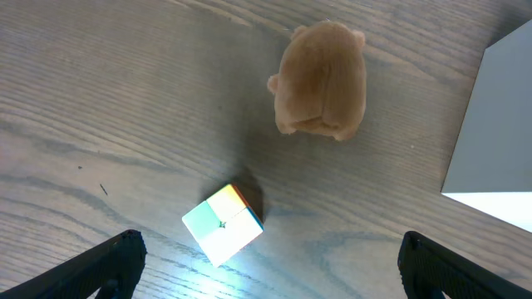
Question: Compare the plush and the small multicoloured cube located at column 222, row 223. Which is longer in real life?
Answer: the plush

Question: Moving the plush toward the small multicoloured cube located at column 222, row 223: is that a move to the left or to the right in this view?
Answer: left

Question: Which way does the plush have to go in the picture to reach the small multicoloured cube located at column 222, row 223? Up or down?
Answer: down

